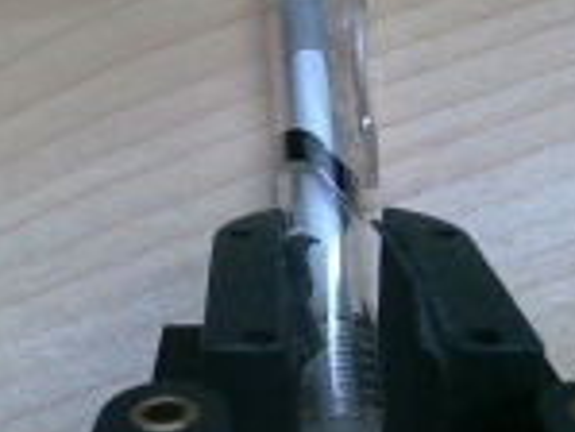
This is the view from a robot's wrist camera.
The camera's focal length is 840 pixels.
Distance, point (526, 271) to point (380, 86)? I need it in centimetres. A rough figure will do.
About 4 cm.
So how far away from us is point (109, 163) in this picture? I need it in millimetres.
About 128 mm.
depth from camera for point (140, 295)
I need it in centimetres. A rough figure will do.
About 12 cm.
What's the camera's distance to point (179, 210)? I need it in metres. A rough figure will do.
About 0.12 m.
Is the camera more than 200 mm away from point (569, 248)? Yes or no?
No.
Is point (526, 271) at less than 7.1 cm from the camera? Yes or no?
No.
